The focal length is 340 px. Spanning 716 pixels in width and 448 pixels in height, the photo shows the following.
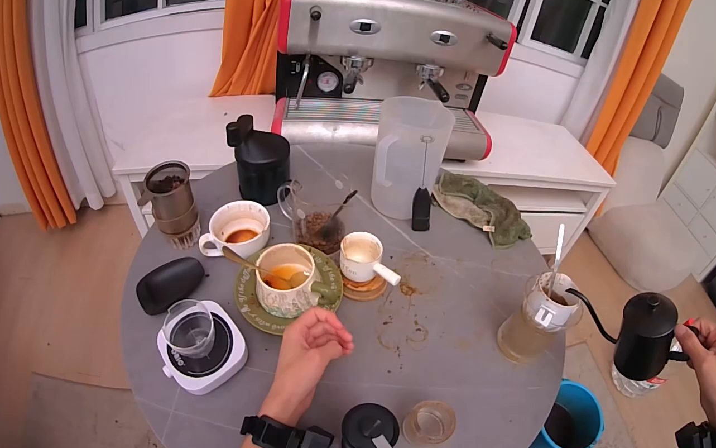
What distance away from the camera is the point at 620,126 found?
4.462 feet

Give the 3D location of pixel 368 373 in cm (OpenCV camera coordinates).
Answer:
(0.9, 20.3, 44.0)

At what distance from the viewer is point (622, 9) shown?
3.464ft

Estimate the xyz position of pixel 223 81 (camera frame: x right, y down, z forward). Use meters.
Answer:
(-0.517, -0.520, 1.134)

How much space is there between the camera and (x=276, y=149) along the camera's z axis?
63.7 centimetres

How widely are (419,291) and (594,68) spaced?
163.0cm

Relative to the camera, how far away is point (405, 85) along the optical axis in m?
1.043

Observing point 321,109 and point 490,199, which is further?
point 321,109

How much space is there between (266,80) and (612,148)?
1.721m

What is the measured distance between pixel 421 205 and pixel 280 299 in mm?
299

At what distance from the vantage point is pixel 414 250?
614 mm

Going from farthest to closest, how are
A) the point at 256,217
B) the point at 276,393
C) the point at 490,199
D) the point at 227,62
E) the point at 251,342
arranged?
1. the point at 227,62
2. the point at 490,199
3. the point at 256,217
4. the point at 251,342
5. the point at 276,393

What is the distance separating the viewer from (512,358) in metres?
0.455

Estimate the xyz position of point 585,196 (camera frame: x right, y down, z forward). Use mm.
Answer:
(1031, -136, 1323)

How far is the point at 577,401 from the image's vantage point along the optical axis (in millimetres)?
825

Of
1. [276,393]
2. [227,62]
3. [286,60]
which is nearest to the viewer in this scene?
[276,393]

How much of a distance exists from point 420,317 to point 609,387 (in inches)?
50.42

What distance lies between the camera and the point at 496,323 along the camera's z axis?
505 millimetres

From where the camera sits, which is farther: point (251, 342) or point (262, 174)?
point (262, 174)

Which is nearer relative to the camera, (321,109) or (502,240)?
(502,240)

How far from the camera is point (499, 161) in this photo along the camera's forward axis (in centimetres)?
112.2

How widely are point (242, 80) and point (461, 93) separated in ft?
2.655

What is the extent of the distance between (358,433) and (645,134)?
2.306 meters
